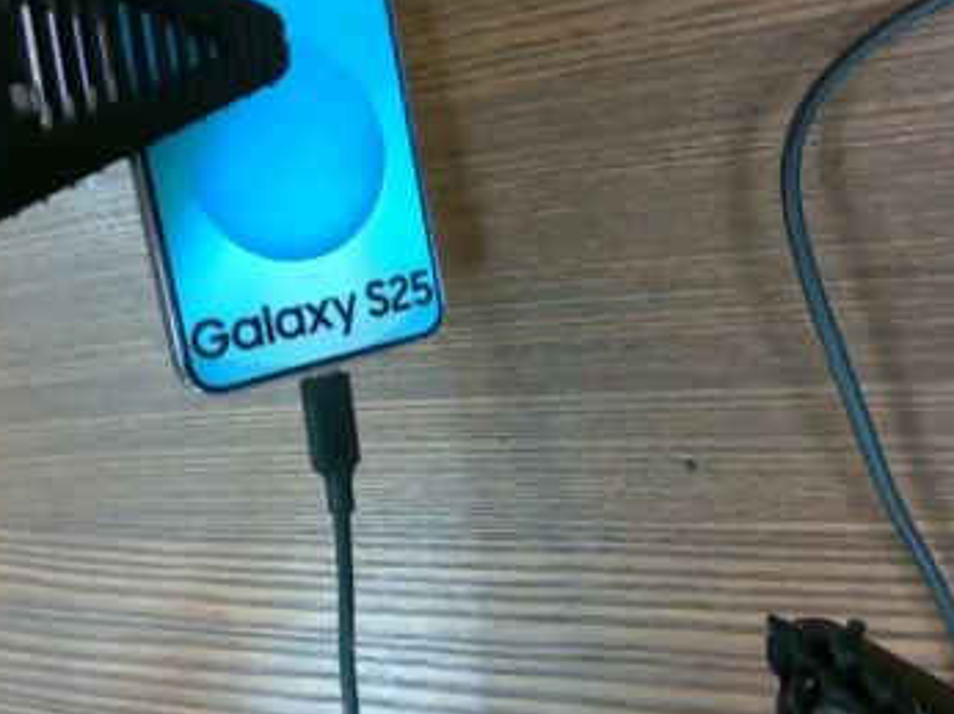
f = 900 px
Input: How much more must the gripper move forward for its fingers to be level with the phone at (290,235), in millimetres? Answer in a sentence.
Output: Only counting the approach direction, the phone at (290,235) is forward of the fingertip plane by 121 mm.
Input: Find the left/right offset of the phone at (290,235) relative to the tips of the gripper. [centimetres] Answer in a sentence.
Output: To be in line with the phone at (290,235), the fingertips should slide 1.5 cm left.
